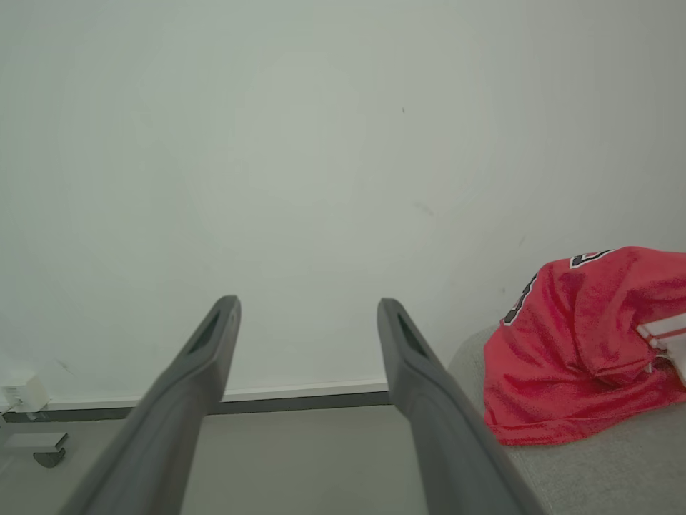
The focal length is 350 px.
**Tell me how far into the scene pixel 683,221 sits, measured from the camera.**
Roughly 60.4cm.

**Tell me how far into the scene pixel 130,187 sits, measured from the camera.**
Roughly 62.6cm.

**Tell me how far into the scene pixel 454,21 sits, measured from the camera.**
Roughly 52.3cm.

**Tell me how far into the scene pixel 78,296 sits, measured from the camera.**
Roughly 71.3cm.

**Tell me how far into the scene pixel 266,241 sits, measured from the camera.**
Roughly 65.1cm.

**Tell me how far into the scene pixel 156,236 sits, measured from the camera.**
Roughly 65.6cm.

